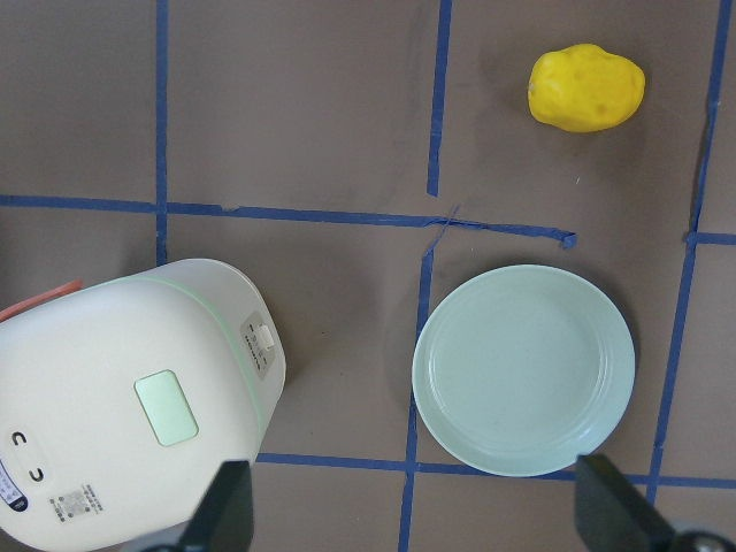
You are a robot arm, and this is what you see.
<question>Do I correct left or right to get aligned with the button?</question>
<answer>left</answer>
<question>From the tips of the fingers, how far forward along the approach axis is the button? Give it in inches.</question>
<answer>6</answer>
